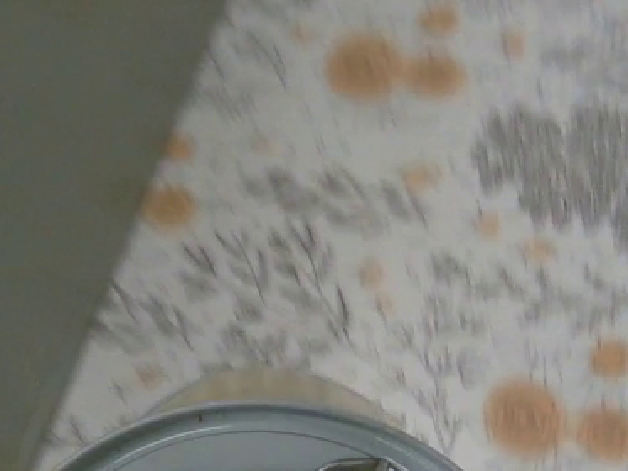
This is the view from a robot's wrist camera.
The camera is 34.2 cm above the table.
